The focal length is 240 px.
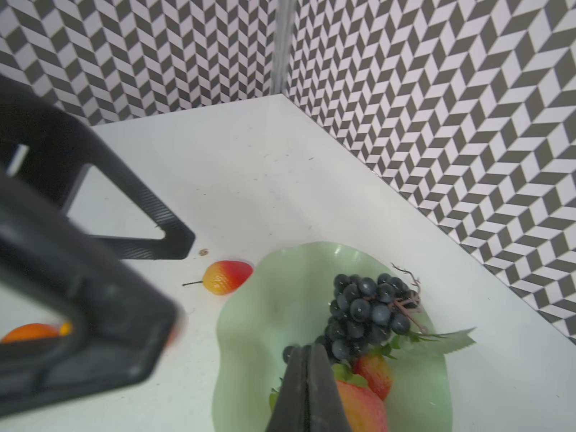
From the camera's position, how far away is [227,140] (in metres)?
0.481

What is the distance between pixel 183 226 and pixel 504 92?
17.05 inches

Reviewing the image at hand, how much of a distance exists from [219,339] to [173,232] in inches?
5.62

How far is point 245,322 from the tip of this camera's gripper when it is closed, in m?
0.187

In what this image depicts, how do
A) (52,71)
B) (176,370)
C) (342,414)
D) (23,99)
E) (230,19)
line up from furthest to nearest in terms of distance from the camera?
1. (230,19)
2. (52,71)
3. (176,370)
4. (23,99)
5. (342,414)

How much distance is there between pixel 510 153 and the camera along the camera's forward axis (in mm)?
350

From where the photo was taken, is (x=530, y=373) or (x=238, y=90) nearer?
(x=530, y=373)

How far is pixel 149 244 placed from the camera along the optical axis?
132 millimetres

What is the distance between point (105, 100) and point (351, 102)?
50.1cm

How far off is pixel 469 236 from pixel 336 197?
9.00 inches

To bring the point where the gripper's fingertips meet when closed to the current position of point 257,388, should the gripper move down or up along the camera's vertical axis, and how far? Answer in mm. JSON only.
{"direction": "down", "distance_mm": 103}

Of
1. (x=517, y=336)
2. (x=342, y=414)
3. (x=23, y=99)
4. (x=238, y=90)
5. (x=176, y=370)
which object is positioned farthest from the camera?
(x=238, y=90)

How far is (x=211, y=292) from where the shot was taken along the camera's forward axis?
0.284m

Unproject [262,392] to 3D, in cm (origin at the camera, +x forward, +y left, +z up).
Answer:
(23.2, 2.5, -16.0)

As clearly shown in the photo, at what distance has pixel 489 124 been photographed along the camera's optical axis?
14.08 inches

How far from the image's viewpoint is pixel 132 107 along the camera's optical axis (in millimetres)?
516

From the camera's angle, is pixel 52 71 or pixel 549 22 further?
pixel 52 71

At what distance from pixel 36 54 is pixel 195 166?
0.299 metres

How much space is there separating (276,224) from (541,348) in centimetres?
40.5

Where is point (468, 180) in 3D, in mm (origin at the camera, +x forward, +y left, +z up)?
(396, -287, 53)

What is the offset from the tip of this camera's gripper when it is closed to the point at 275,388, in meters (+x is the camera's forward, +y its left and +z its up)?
(0.148, 0.015, -0.110)

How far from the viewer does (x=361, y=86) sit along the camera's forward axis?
1.584 ft

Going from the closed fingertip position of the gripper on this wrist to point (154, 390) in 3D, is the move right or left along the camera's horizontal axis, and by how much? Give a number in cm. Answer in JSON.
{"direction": "left", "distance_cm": 12.7}

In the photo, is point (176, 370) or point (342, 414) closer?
point (342, 414)

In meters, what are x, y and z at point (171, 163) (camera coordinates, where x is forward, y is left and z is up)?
(0.406, 0.198, 0.083)

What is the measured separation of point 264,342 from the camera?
0.856ft

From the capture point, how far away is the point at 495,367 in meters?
0.312
